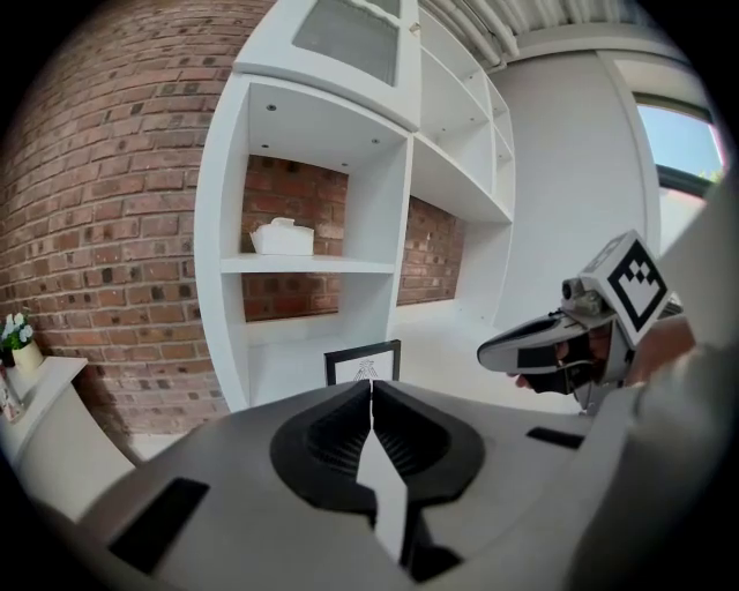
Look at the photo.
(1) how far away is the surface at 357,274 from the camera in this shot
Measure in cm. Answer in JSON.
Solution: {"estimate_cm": 40.9}
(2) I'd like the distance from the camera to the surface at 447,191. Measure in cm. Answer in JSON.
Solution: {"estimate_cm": 49.0}
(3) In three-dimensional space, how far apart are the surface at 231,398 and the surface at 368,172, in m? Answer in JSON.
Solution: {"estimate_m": 0.496}
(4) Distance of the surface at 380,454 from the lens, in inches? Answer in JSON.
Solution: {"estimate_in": 8.1}
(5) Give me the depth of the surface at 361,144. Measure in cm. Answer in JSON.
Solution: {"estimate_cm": 27.8}
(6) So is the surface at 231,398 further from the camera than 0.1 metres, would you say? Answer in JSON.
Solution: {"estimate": true}
